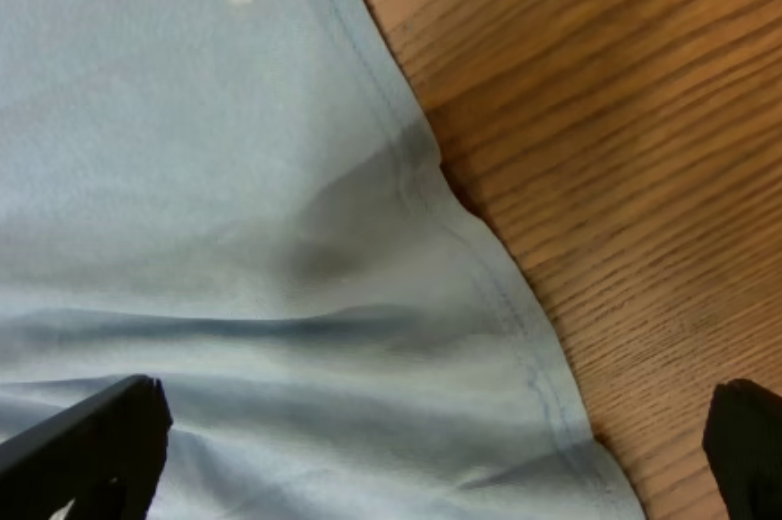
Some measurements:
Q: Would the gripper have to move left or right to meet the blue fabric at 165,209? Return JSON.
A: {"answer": "left"}
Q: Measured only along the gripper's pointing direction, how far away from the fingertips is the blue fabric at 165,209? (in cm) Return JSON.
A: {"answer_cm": 11.1}
